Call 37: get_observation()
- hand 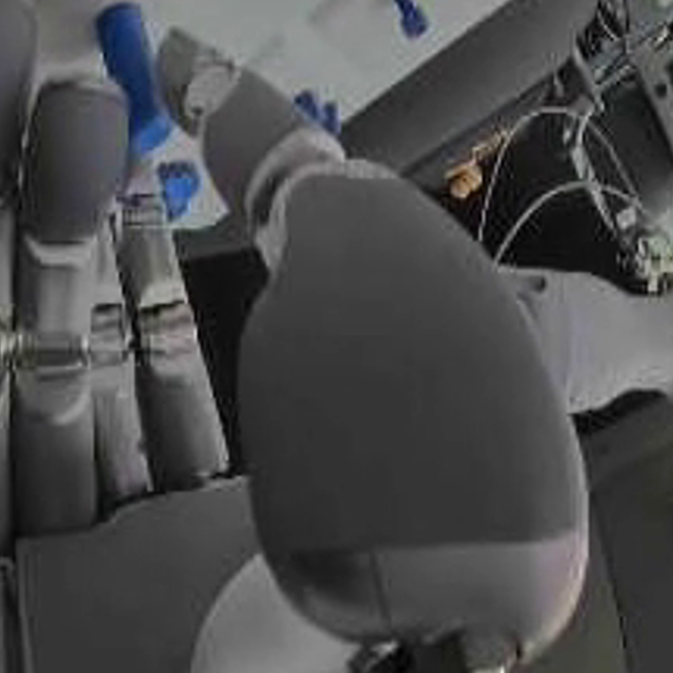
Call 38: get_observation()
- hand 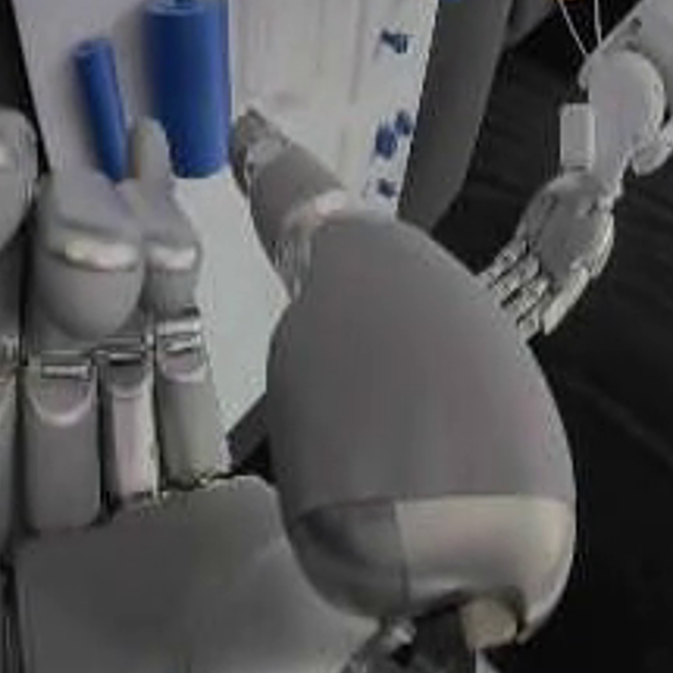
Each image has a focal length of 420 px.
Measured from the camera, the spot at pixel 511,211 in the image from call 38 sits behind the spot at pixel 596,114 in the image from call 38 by 1.104 m.
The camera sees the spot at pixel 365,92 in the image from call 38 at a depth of 0.307 m.
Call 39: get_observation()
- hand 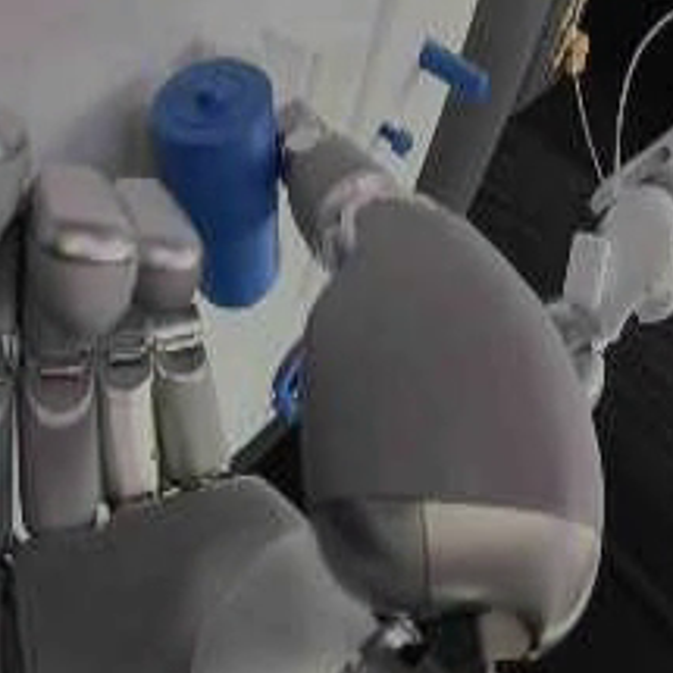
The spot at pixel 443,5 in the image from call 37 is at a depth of 0.231 m.
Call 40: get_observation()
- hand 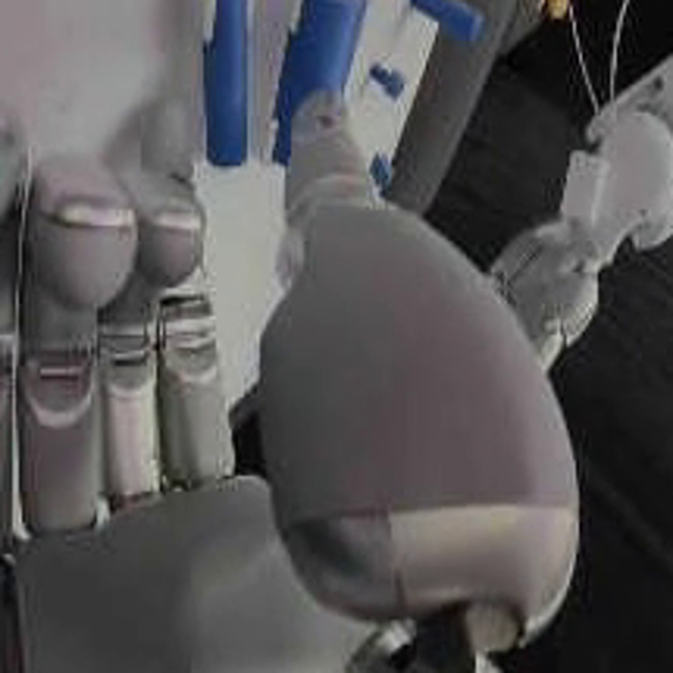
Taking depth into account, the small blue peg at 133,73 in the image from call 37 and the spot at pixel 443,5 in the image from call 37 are 0.212 m apart.
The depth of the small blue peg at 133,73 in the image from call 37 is 0.100 m.
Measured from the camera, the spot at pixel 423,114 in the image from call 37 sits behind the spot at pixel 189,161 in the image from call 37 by 0.213 m.
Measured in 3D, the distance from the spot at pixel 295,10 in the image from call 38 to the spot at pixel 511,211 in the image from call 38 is 1.438 m.
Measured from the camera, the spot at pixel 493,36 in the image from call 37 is 0.342 m away.
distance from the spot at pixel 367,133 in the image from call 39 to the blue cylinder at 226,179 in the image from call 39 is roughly 0.153 m
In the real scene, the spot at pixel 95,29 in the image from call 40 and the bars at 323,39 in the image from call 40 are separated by 0.081 m, point to point.
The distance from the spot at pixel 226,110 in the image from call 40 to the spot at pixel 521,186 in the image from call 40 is 1.870 m.
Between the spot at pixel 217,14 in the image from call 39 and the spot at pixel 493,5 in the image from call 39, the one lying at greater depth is the spot at pixel 493,5 in the image from call 39.
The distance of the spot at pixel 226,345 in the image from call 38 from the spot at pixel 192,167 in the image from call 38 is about 0.157 m.
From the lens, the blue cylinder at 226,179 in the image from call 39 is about 0.111 m away.
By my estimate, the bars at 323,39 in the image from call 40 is 0.136 m from the camera.
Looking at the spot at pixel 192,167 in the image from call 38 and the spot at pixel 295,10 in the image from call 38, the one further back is the spot at pixel 295,10 in the image from call 38.
